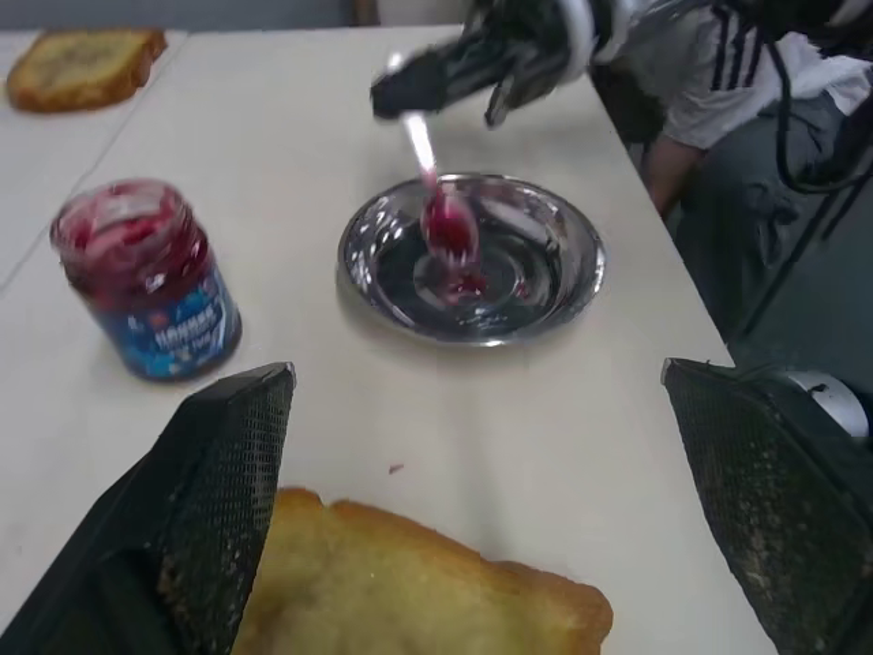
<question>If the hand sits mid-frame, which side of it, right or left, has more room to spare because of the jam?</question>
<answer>right</answer>
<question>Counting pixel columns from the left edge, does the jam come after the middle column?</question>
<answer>no</answer>
